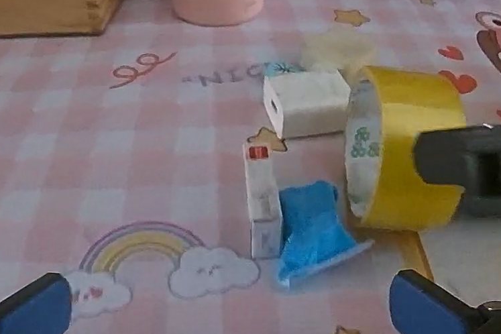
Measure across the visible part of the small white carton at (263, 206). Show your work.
Physical size ≈ 6.1 cm
Edge pixels: (258, 144), (268, 258)
Size in the image = √((268 - 258)² + (258 - 144)²) = 114 px
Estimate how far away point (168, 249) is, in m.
0.258
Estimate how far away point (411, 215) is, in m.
0.226
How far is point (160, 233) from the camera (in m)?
0.265
